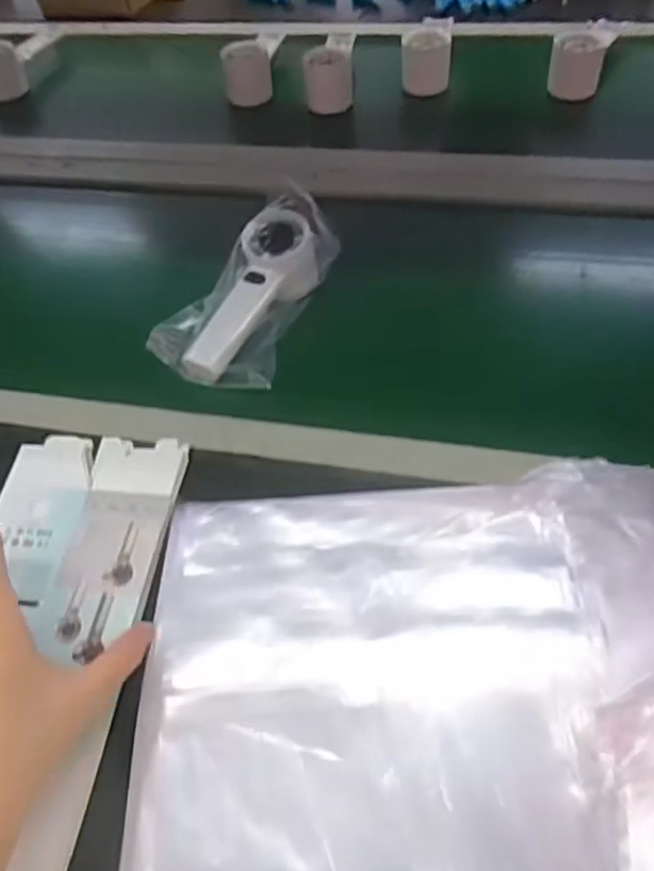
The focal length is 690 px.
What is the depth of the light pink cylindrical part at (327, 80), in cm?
82.2
